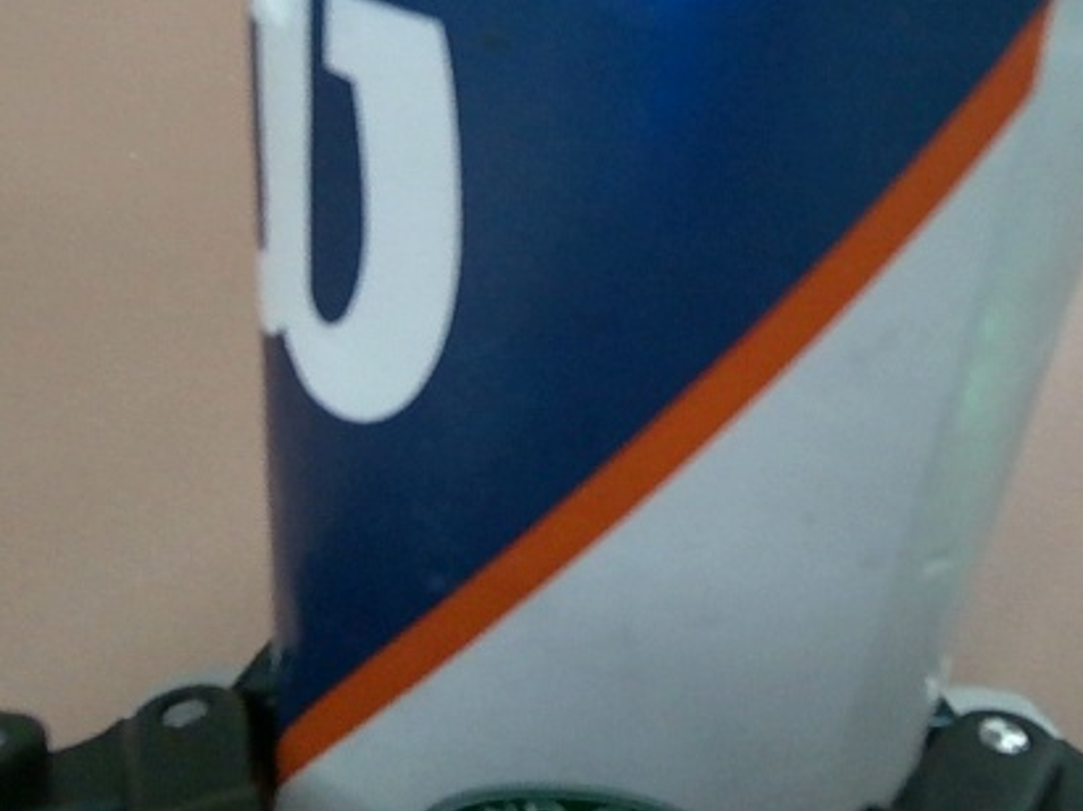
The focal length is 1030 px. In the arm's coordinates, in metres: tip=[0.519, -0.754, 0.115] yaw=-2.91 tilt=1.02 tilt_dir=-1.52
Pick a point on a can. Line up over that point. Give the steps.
Can: pixel (654, 283)
Where the gripper would land: below the picture
Offset right in the picture ≈ -0.020 m
Offset up in the picture ≈ -0.041 m (as if seen from straight overhead; perspective puts the point's pixel above the landing spot)
Picture right, in the arm's axes = (cos(yaw), sin(yaw)) = (cos(-2.91), sin(-2.91)) = (-0.973, -0.230)
Picture up, in the arm's axes = (-sin(yaw), cos(yaw)) = (0.230, -0.973)
Move = offset right · picture right + offset up · picture up = -0.020 · (-0.973, -0.230) + (-0.041) · (0.230, -0.973) = (0.010, 0.044) m
Target = tip + move = (0.519, -0.754) + (0.010, 0.044) = (0.529, -0.710) m
Distance to move = √(0.010² + 0.044²) = 0.045 m
Lined up already (within 0.02 m)? 0.045 ≥ 0.02, so no
